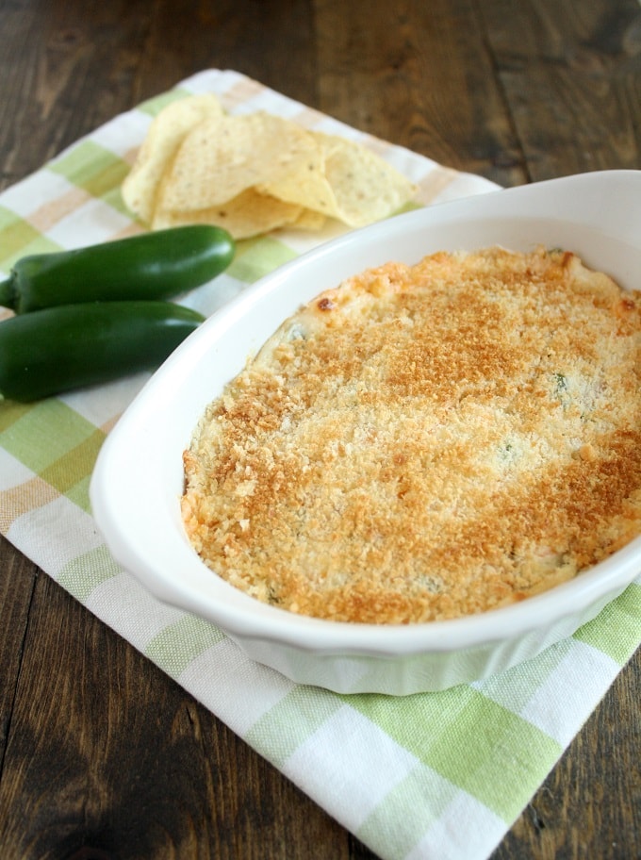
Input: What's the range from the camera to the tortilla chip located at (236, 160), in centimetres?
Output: 53.6 centimetres.
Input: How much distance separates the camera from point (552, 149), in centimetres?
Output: 57.9 centimetres.
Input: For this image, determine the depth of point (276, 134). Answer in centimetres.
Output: 54.5 centimetres.
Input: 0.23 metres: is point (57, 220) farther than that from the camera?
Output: Yes.
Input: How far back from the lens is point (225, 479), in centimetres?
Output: 40.8 centimetres.
